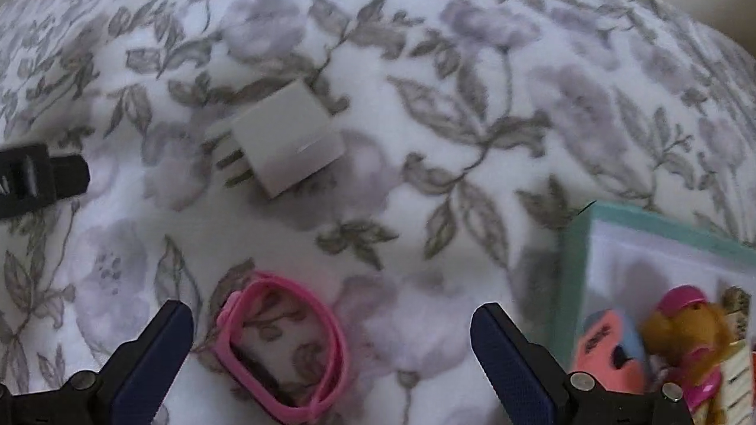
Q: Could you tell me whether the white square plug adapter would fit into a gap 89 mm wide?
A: Yes.
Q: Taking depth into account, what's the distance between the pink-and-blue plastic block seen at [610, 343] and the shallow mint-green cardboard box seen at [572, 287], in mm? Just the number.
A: 31
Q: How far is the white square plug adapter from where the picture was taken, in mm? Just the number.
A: 158
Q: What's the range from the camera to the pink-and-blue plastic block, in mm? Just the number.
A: 107
